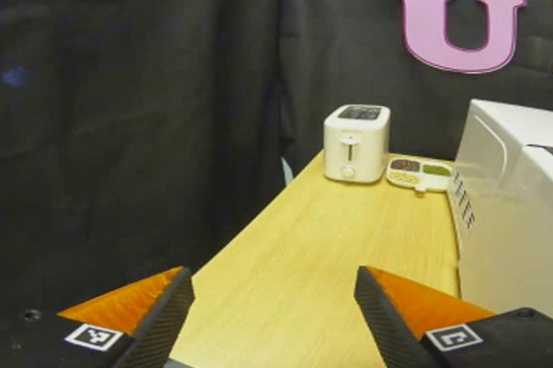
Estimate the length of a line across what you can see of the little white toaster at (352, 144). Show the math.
Real size ≈ 12.8 cm
Edges: (324, 144), (387, 144)
Apparent size = 387 − 324 = 63 px
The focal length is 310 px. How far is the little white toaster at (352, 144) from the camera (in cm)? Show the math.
Depth = focal length × real size ÷ apparent size = 310 × 12.8 ÷ 63 = 63.0 cm
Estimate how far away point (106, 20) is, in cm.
39.6
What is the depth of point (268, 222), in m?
0.505
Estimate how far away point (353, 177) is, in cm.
62.0
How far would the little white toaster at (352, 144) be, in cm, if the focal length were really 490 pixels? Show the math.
Depth = focal length × real size ÷ apparent size = 490 × 12.8 ÷ 63 = 99.6 cm
